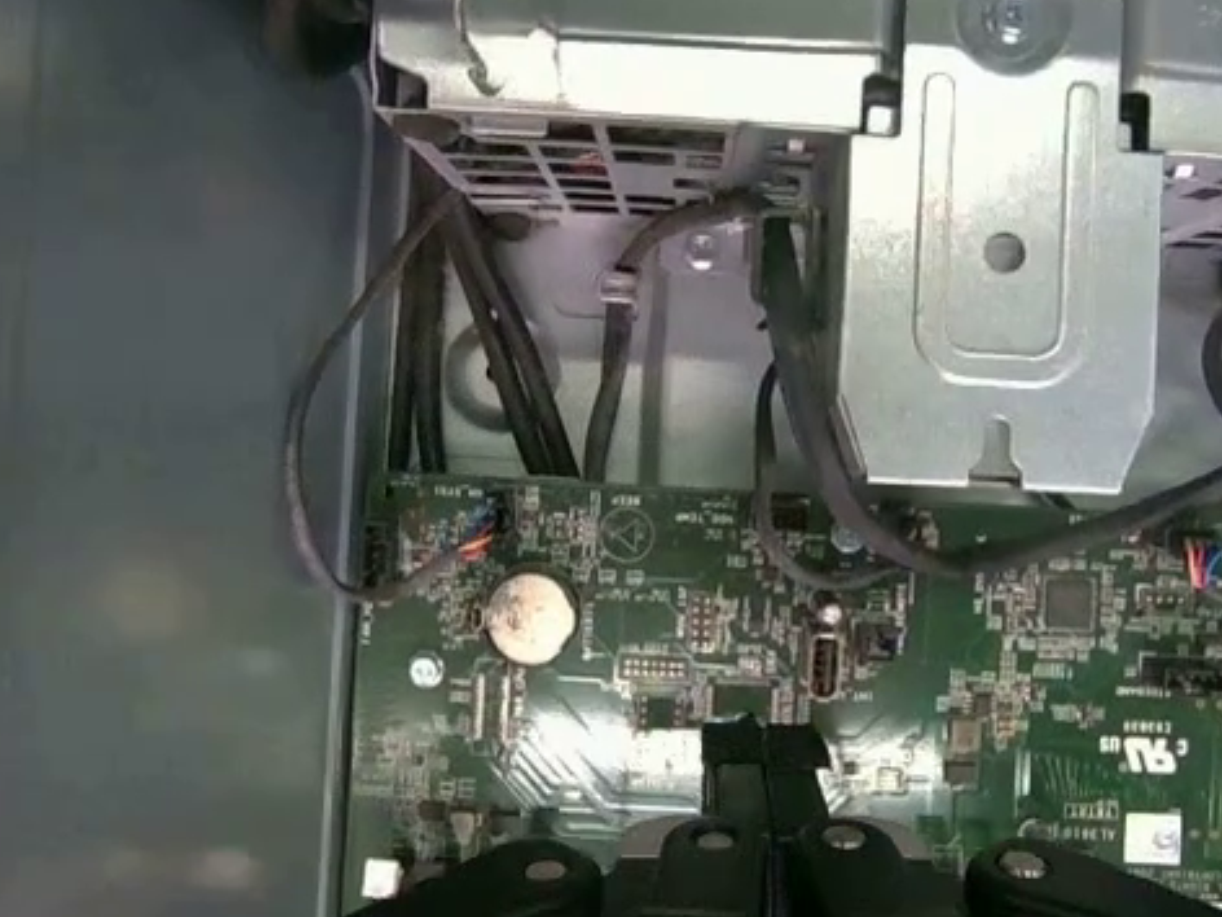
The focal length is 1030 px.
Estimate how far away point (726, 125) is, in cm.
16.0
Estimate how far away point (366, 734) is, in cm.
23.4
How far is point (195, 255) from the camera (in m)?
0.155
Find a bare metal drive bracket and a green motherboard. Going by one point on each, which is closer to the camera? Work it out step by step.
Bare metal drive bracket: at (995, 257), depth ≈ 15.7 cm
Green motherboard: at (1080, 703), depth ≈ 23.7 cm
Compare the depths: 15.7 < 23.7
Answer: bare metal drive bracket
